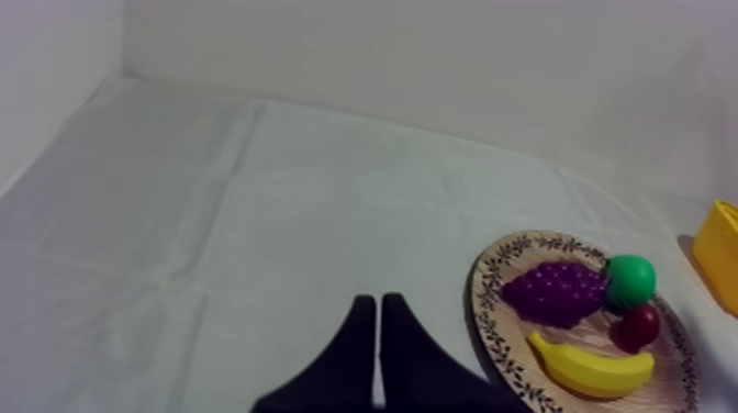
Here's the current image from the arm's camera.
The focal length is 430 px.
Operator: What depth does the camera see the wedge at pixel 720,255 at in cm?
Robot: The wedge at pixel 720,255 has a depth from the camera of 55.6cm.
Operator: Give me the range from the camera to the grapes at pixel 554,292. Measure in cm.
Robot: Seen from the camera, the grapes at pixel 554,292 lies at a depth of 38.0cm.
Operator: which one closer to camera, the spot at 459,380 or the spot at 227,290?
Robot: Of the spot at 459,380 and the spot at 227,290, the camera is closer to the spot at 459,380.
Operator: In this picture, how far from the camera is the spot at 541,229 in cm?
Robot: The estimated depth of the spot at 541,229 from the camera is 54.5cm.
Operator: Need the farther of the spot at 332,388 and the spot at 51,157 from the camera.
Robot: Of the spot at 332,388 and the spot at 51,157, the more distant from the viewpoint is the spot at 51,157.
